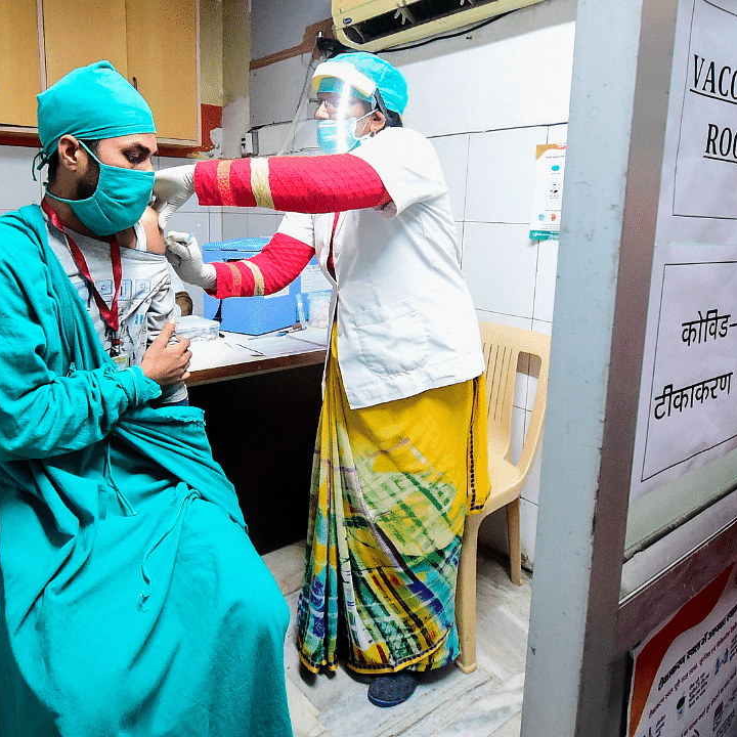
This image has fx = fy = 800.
> Determine the physical width of the red sleeve cover located at x=291, y=182.
The red sleeve cover located at x=291, y=182: about 12 cm.
> Camera-to-green surgical cap located at x=91, y=106 range?
Roughly 153 cm from the viewpoint.
> Tell me the distance from the viewpoint to the red sleeve cover located at x=291, y=182.
I'd say 174 cm.
